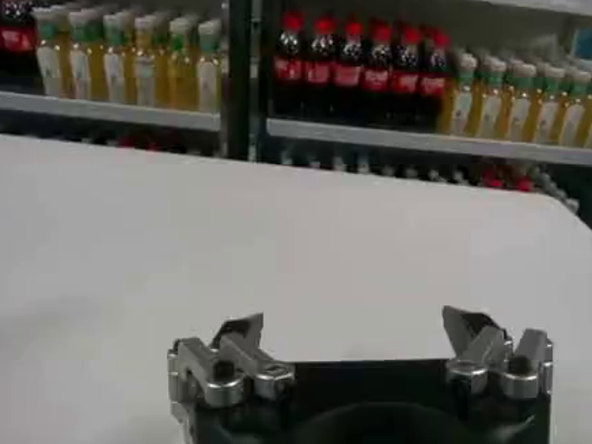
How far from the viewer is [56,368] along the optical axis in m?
0.29

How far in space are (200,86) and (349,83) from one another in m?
0.36

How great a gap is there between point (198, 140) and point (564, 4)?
3.325 ft

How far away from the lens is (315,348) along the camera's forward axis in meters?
0.32

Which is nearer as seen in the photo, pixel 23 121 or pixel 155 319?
pixel 155 319

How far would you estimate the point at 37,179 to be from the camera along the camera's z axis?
0.54 metres

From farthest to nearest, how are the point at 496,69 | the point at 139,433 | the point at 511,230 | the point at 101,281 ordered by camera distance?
the point at 496,69, the point at 511,230, the point at 101,281, the point at 139,433

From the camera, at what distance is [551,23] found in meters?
1.30

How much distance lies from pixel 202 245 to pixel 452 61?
3.072ft

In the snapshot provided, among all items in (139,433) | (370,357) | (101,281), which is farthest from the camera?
(101,281)

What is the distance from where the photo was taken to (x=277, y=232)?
1.531 ft

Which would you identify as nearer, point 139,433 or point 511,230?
point 139,433

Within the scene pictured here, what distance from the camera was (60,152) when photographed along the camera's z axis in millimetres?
621

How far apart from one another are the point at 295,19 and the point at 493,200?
0.70 meters

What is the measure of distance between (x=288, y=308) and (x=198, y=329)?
0.226 ft

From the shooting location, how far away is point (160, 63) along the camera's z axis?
1.12 metres

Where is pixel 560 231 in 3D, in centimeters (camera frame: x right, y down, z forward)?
(32.6, 1.2, 52.1)

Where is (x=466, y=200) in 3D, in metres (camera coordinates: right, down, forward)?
(0.229, -0.029, 0.583)

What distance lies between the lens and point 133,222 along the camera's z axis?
1.526 feet

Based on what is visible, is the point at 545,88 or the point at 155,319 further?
the point at 545,88

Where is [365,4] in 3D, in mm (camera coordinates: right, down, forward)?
(202, -622, 1278)

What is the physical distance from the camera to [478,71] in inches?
43.01

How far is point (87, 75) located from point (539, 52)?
128.2cm
